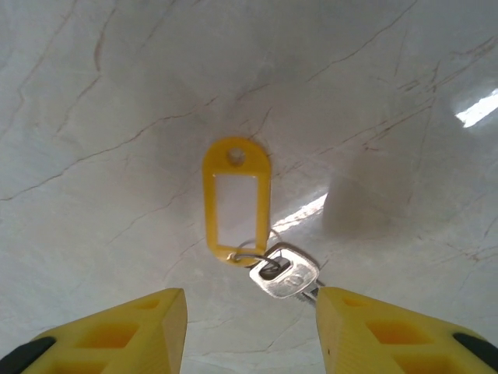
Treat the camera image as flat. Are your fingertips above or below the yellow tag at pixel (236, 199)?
Below.
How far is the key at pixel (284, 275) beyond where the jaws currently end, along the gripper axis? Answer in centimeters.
2.3 centimeters.
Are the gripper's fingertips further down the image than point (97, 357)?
No.
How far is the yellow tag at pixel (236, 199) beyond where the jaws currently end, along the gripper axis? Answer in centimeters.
2.5 centimeters.
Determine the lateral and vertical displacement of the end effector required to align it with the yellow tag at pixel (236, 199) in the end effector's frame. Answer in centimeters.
Left by 0.4 centimeters, up by 2.2 centimeters.
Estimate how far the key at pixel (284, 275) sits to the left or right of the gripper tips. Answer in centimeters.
Right by 1.3 centimeters.
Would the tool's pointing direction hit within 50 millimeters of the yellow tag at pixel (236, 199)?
Yes.
